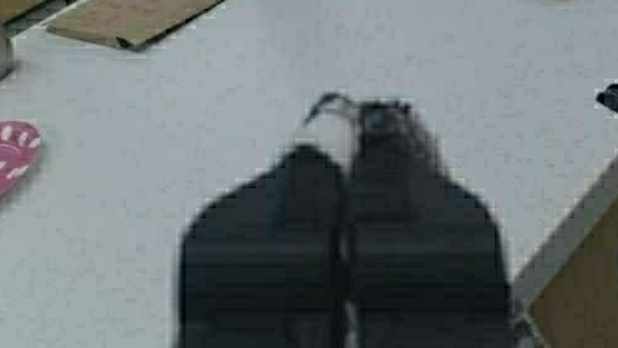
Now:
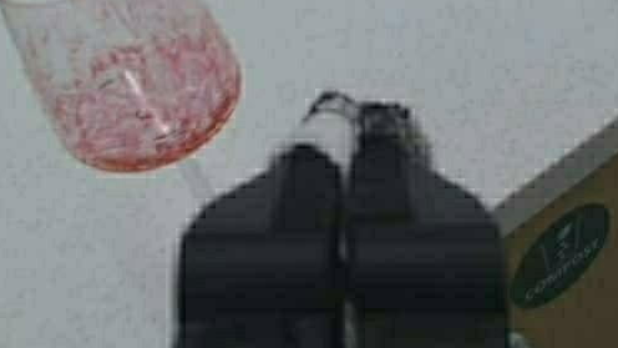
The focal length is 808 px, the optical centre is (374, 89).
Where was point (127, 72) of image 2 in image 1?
out of view
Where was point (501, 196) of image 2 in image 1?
out of view
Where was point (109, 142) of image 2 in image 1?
out of view
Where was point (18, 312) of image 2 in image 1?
out of view
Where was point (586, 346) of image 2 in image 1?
out of view
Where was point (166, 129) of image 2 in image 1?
out of view
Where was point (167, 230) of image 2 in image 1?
out of view
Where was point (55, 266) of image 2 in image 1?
out of view
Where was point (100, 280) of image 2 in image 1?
out of view
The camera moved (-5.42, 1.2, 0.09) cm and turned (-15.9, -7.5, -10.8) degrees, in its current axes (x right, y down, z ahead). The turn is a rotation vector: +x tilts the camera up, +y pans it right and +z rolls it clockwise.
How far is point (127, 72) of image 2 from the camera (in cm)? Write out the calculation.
Same point in image 1: out of view, so can't triangulate
Depth ≈ 30.1 cm
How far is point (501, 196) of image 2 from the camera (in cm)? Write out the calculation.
Same point in image 1: out of view, so can't triangulate
Depth ≈ 43.7 cm
